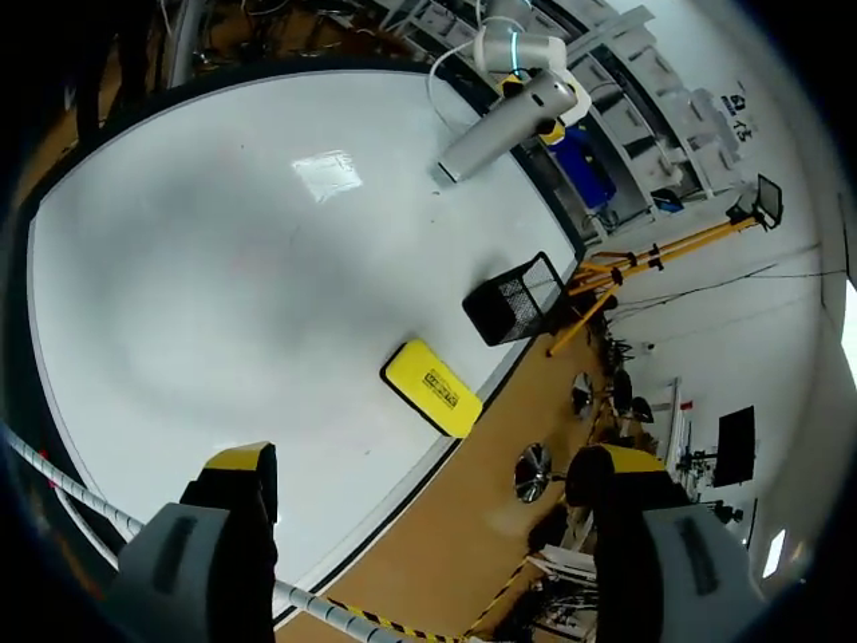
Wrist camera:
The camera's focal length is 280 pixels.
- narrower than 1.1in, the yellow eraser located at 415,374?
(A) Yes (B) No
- (B)
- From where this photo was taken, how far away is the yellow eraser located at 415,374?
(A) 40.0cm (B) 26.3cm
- (B)
